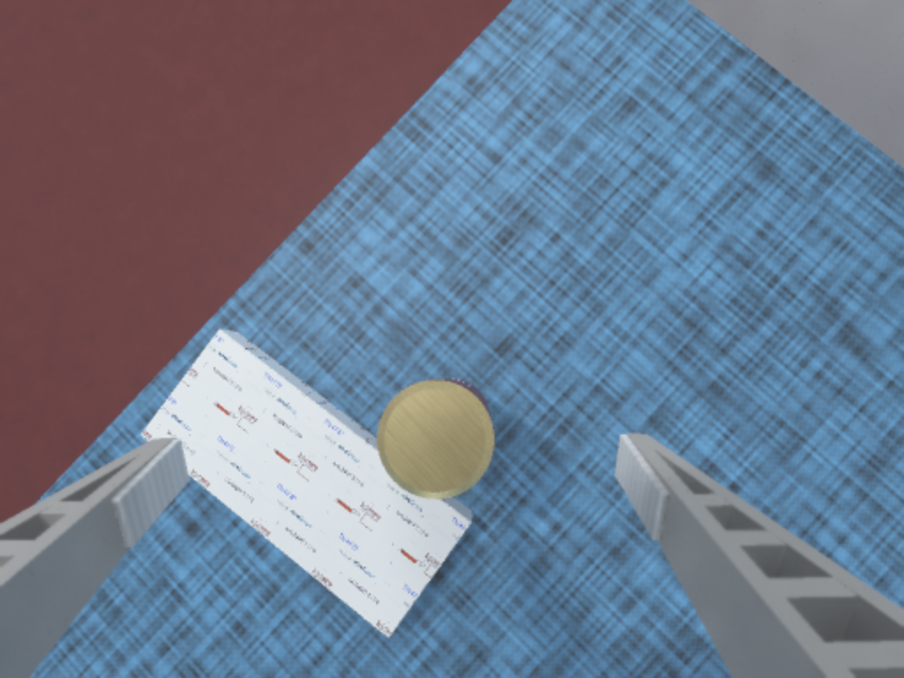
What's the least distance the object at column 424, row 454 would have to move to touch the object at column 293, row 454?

20 mm

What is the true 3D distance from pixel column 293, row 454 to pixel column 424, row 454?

150 mm

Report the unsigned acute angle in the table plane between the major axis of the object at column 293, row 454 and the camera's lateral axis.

36 degrees

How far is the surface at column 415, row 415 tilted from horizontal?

0 degrees

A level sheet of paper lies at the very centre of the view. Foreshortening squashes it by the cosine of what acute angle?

6 degrees

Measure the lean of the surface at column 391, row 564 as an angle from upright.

90 degrees

